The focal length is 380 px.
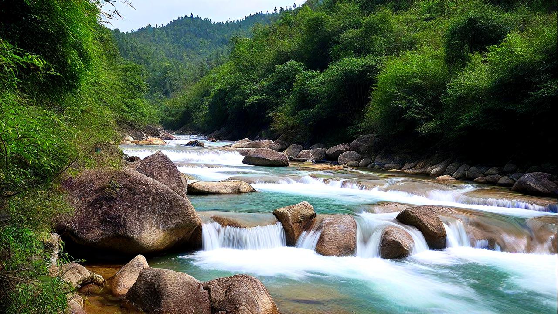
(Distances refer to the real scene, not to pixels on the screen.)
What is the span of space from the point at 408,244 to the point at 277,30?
223ft

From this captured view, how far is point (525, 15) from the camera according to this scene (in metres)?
23.4

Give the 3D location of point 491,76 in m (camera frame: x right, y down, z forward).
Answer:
(9.46, -3.59, 16.81)

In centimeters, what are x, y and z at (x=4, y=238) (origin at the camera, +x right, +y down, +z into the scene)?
(-290, 86, 399)

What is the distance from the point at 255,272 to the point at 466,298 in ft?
12.2

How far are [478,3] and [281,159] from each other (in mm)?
23439

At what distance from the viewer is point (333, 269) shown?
7.54 metres

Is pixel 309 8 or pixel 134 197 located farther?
pixel 309 8

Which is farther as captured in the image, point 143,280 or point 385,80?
point 385,80

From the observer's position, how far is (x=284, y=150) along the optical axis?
35.6 metres

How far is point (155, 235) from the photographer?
717 cm

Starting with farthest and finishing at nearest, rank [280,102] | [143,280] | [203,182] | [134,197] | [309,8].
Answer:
1. [309,8]
2. [280,102]
3. [203,182]
4. [134,197]
5. [143,280]

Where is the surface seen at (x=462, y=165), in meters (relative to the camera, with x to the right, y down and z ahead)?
(8.73, 0.43, 18.02)

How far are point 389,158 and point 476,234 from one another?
15090 millimetres

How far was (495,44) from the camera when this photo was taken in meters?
21.9

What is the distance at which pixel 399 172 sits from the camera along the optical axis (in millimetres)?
20906

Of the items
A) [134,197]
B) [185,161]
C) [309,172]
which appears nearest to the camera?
[134,197]

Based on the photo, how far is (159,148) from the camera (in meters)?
30.0

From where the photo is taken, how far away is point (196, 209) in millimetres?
10984

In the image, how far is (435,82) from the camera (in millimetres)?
22266

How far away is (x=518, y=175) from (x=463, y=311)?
11496 millimetres

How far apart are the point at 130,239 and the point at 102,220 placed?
2.00 feet

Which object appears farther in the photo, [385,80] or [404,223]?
[385,80]
